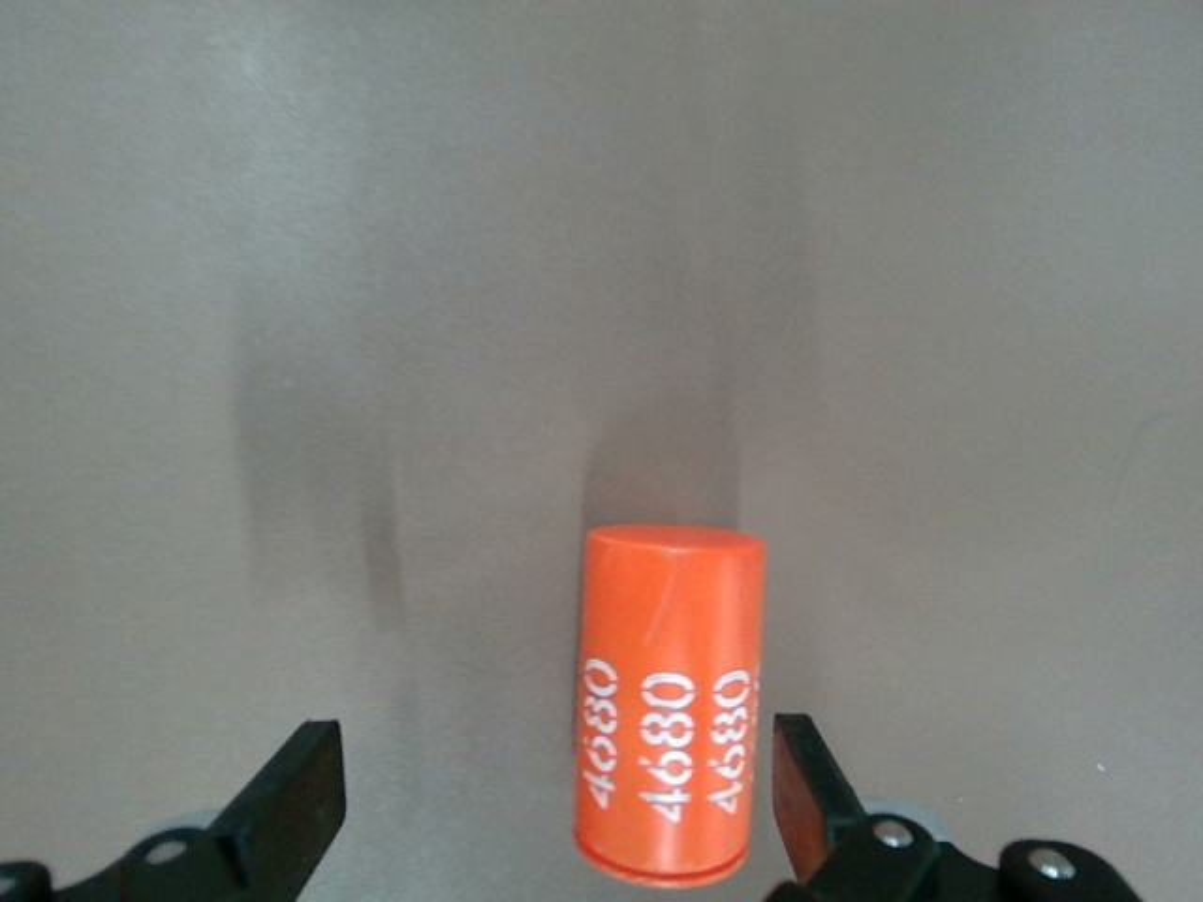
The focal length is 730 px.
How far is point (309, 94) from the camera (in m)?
0.188
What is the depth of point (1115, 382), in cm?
24.2
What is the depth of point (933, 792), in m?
0.231
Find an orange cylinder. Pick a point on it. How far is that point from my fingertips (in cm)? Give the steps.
Where the fingertips would meet: at (561, 734), depth ≈ 16.4 cm
Orange cylinder: at (670, 621), depth ≈ 17.1 cm
Ahead = object depth - fingertip depth = 17.1 - 16.4 = 0.7 cm
Right of the fingertips ≈ 2.5 cm
Down from the fingertips ≈ -2.4 cm
Distance = √(ahead² + right² + down²) = √(0.7² + 2.5² + (-2.4)²) = 3.5 cm
